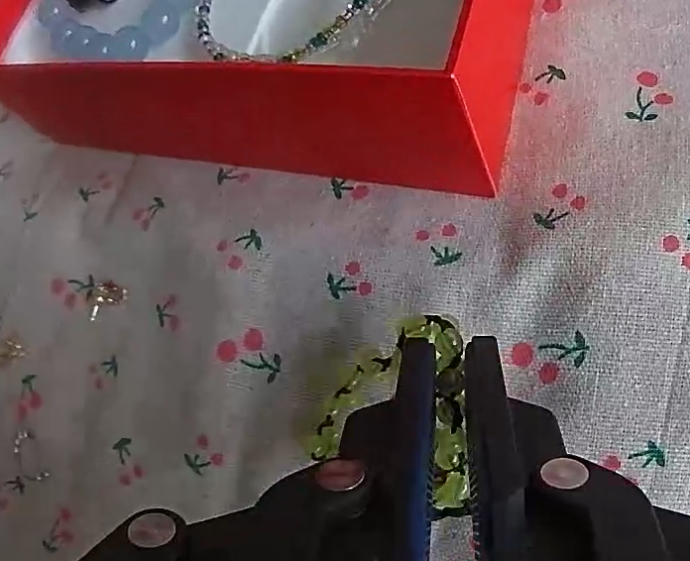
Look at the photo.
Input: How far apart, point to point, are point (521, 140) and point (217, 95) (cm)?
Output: Taking depth into account, point (521, 140) and point (217, 95) are 7.9 cm apart.
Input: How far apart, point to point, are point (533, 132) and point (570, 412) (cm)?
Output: Taking depth into account, point (533, 132) and point (570, 412) are 7.4 cm apart.
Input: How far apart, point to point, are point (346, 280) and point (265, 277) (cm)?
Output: Taking depth into account, point (346, 280) and point (265, 277) are 2.4 cm apart.
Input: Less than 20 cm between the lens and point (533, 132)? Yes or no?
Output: yes
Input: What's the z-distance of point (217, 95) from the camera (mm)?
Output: Measured from the camera, point (217, 95) is 137 mm away.
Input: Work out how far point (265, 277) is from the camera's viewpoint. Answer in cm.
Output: Measured from the camera, point (265, 277) is 16.9 cm away.
